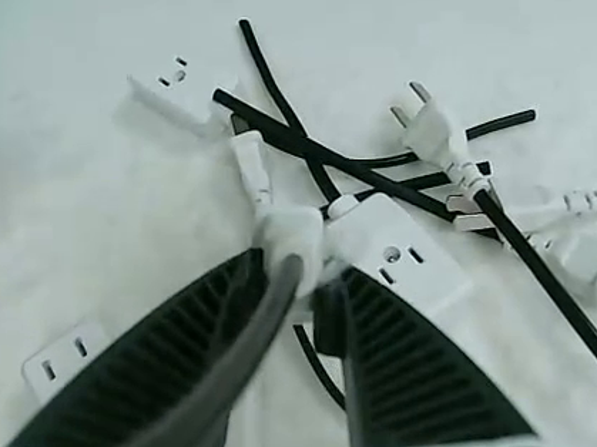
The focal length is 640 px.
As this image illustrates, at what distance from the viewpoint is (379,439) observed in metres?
0.086

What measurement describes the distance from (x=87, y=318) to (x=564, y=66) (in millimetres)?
213

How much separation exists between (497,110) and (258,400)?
14.5cm

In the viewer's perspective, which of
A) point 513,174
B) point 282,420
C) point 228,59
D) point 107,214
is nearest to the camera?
point 282,420

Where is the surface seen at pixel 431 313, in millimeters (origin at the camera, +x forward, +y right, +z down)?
(195, 40, 27)

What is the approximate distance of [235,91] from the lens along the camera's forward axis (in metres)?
0.287

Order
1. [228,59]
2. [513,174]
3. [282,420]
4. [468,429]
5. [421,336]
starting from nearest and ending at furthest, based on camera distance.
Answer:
[468,429] → [421,336] → [282,420] → [513,174] → [228,59]

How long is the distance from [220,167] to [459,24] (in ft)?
0.409

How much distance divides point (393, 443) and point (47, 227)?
8.63 inches

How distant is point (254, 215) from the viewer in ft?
0.824

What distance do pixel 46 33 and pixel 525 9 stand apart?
0.791 feet

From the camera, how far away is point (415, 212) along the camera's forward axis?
23.8cm

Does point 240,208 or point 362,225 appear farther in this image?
point 240,208

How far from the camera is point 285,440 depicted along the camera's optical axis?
206mm

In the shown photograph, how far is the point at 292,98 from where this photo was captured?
28.0 cm

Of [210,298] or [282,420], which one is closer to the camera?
[210,298]

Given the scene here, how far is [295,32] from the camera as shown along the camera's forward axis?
30.1 centimetres

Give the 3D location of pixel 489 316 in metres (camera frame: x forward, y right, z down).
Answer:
(0.212, 0.063, 0.031)

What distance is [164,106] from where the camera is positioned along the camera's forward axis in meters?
0.278

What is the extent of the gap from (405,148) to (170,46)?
0.443 feet

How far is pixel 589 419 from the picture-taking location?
191 millimetres

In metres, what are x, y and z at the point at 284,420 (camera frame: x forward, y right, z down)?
(0.209, -0.004, 0.063)

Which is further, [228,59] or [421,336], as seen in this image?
[228,59]
